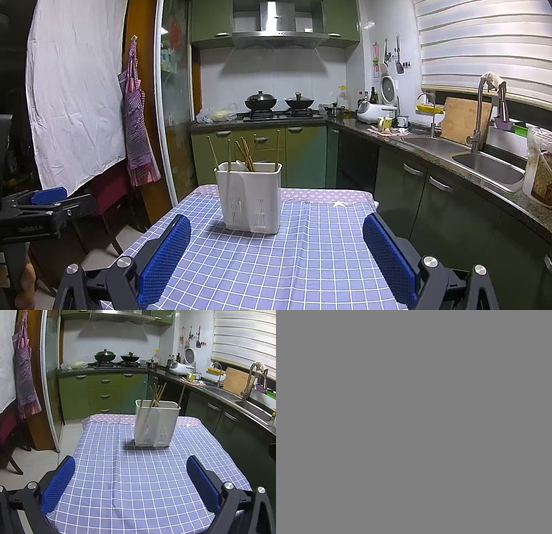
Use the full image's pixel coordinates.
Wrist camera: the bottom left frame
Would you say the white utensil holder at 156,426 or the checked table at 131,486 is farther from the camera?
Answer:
the white utensil holder
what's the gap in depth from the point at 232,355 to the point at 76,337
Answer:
514 mm
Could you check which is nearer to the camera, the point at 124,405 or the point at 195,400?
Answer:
the point at 195,400
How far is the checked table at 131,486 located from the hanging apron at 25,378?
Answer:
1193 mm
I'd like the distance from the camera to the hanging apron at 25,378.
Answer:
819 mm
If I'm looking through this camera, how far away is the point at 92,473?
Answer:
363 mm
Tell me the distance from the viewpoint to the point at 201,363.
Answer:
1622 mm
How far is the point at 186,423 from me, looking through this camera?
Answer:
692 mm
